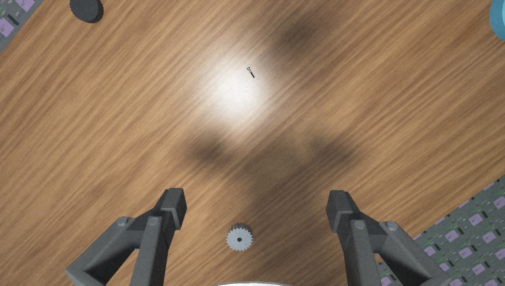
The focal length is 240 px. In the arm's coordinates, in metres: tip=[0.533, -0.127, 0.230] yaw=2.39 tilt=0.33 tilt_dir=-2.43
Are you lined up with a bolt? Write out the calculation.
Bolt: at (251, 72)
Spot straight below the gripper: (251, 125)
Error right in the picture: about -0.001 m
Error up in the picture: about 0.077 m
Picture right, in the arm's axes = (cos(yaw), sin(yaw)) = (cos(2.39), sin(2.39)) = (-0.731, 0.683)
Picture up, in the arm's axes = (-sin(yaw), cos(yaw)) = (-0.683, -0.731)
Move = error right * picture right + error up * picture up = -0.001 * (-0.731, 0.683) + 0.077 * (-0.683, -0.731) = (-0.052, -0.057) m
Goal = tip + move = (0.533, -0.127) + (-0.052, -0.057) = (0.481, -0.184) m
Length of the move = sqrt((-0.052)^2 + (-0.057)^2) = 0.077 m
Lined up (within 0.02 m)? 0.077 >= 0.02, so no
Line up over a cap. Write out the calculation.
Cap: at (87, 10)
Spot straight below the gripper: (251, 125)
Error right in the picture: about -0.211 m
Error up in the picture: about 0.154 m
Picture right, in the arm's axes = (cos(yaw), sin(yaw)) = (cos(2.39), sin(2.39)) = (-0.731, 0.683)
Picture up, in the arm's axes = (-sin(yaw), cos(yaw)) = (-0.683, -0.731)
Move = error right * picture right + error up * picture up = -0.211 * (-0.731, 0.683) + 0.154 * (-0.683, -0.731) = (0.049, -0.257) m
Goal = tip + move = (0.533, -0.127) + (0.049, -0.257) = (0.582, -0.384) m
Length of the move = sqrt(0.049^2 + (-0.257)^2) = 0.262 m
Lined up already (within 0.02 m)? 0.262 >= 0.02, so no
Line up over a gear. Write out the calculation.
Gear: at (239, 236)
Spot straight below the gripper: (251, 125)
Error right in the picture: about -0.019 m
Error up in the picture: about -0.179 m
Picture right, in the arm's axes = (cos(yaw), sin(yaw)) = (cos(2.39), sin(2.39)) = (-0.731, 0.683)
Picture up, in the arm's axes = (-sin(yaw), cos(yaw)) = (-0.683, -0.731)
Move = error right * picture right + error up * picture up = -0.019 * (-0.731, 0.683) + (-0.179) * (-0.683, -0.731) = (0.136, 0.118) m
Goal = tip + move = (0.533, -0.127) + (0.136, 0.118) = (0.669, -0.009) m
Length of the move = sqrt(0.136^2 + 0.118^2) = 0.180 m
Lined up already (within 0.02 m)? 0.180 >= 0.02, so no
